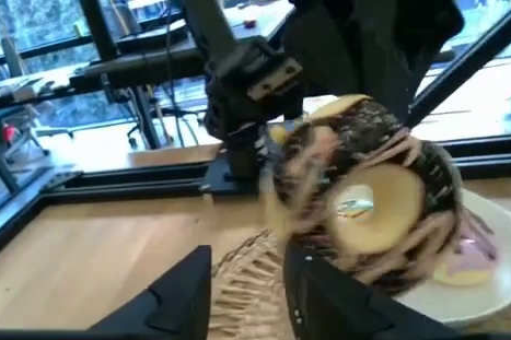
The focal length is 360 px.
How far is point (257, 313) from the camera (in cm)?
32.7
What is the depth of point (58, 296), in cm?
41.6
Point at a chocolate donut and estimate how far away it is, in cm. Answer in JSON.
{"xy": [350, 148], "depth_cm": 12.9}
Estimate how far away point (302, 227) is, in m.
0.134
